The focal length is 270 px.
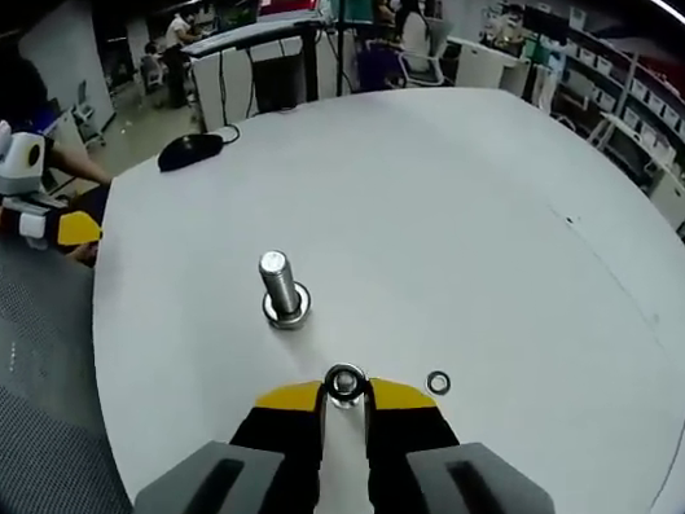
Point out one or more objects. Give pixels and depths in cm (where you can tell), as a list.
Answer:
- upright threaded stud [281,288]: 16.6 cm
- washer [346,383]
- white counter [486,187]: 32.3 cm

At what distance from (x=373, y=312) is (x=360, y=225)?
3.73 inches

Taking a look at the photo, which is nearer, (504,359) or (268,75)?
(504,359)

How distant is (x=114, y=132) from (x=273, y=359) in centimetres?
423.3

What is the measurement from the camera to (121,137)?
7.583 feet

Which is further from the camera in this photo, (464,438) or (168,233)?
(168,233)

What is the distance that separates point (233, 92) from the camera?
154.0 centimetres

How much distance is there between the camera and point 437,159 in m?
0.36

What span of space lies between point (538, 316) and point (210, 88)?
205.6 centimetres

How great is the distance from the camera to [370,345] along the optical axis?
194mm

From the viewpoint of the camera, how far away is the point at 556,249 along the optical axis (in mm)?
259

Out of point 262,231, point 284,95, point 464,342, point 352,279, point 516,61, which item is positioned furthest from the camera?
point 516,61

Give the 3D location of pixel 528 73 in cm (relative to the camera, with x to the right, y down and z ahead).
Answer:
(240.0, -234.8, 227.5)

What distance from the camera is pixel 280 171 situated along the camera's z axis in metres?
0.33

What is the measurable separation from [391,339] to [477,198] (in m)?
0.22

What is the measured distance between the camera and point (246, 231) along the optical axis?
26.5 centimetres

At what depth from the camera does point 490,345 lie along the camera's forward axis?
0.626ft

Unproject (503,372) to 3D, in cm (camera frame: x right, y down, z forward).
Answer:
(12.8, 9.0, 17.6)
